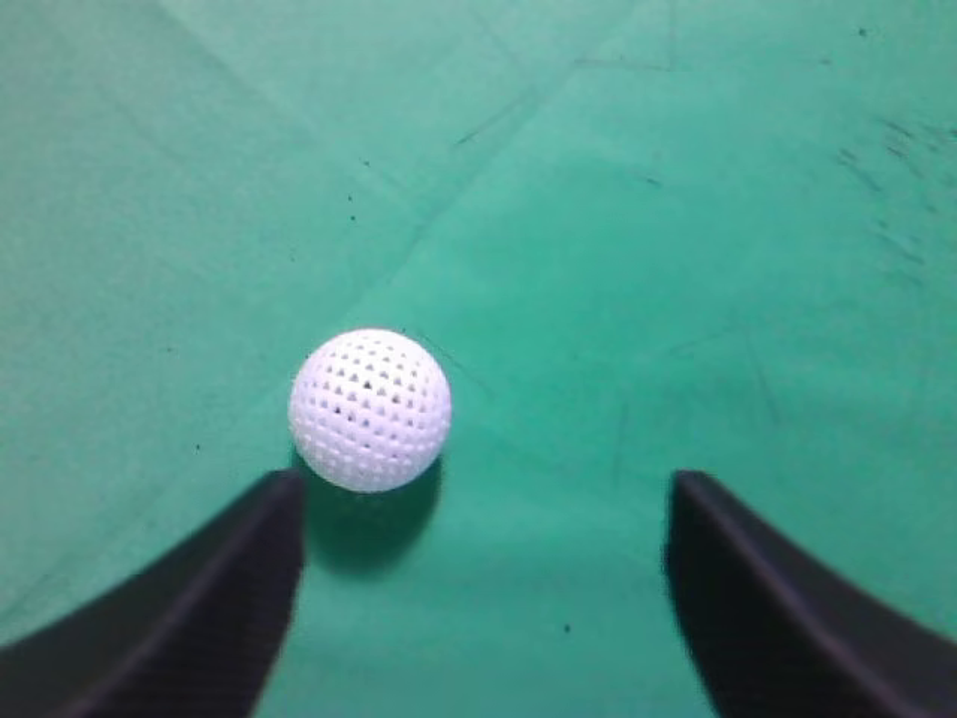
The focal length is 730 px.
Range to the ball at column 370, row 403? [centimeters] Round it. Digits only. 17
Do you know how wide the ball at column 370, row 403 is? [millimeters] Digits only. 38
